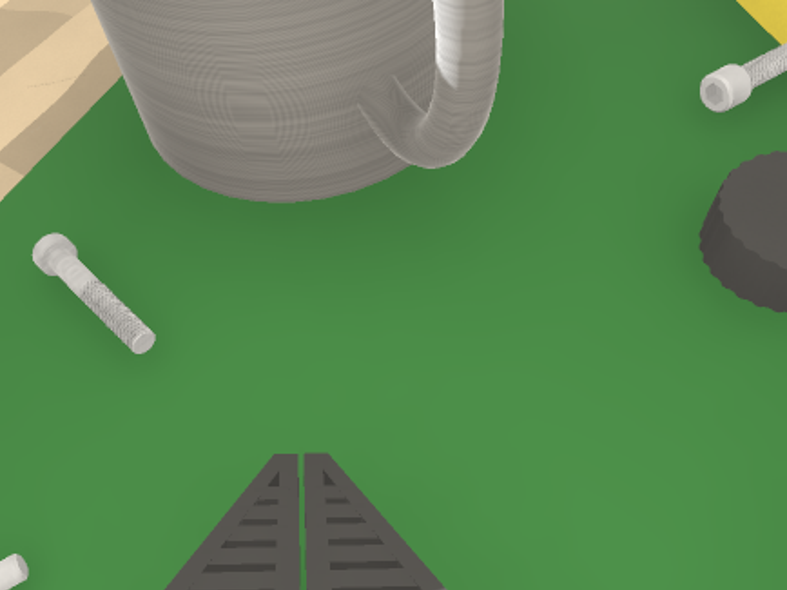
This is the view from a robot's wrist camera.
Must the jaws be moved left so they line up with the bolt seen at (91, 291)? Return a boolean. true
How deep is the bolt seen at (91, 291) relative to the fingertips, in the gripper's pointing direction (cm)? about 4.4 cm
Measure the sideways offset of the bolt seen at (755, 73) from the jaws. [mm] right 105 mm
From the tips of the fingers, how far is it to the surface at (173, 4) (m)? about 0.087 m
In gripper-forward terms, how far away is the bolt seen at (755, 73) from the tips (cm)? about 7.0 cm
